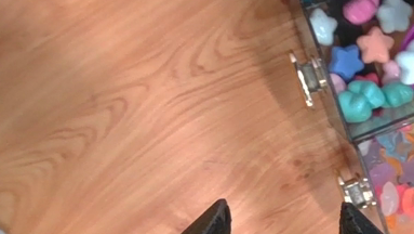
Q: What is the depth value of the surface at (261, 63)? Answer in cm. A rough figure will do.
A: About 32 cm.
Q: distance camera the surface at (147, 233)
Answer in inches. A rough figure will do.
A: About 13 in.
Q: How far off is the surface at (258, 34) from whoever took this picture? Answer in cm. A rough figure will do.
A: About 31 cm.
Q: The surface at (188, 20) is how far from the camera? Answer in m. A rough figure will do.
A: About 0.32 m.
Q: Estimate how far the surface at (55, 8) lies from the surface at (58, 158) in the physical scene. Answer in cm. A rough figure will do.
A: About 10 cm.
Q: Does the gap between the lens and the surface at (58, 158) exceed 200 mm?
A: Yep.
